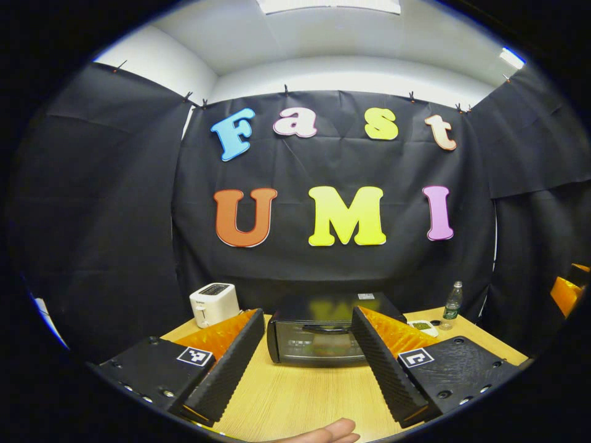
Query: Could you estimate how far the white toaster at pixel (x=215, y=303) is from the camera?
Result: About 56.0 cm.
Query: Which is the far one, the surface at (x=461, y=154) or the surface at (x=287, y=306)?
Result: The surface at (x=461, y=154).
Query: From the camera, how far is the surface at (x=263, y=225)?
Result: About 86.6 cm.
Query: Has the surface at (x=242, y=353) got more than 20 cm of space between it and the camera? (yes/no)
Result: No.
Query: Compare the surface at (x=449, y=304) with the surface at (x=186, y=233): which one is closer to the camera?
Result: The surface at (x=449, y=304).
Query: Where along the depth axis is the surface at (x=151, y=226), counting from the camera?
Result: About 72.0 cm.
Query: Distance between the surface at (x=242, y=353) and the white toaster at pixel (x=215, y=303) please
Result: About 57.1 cm.
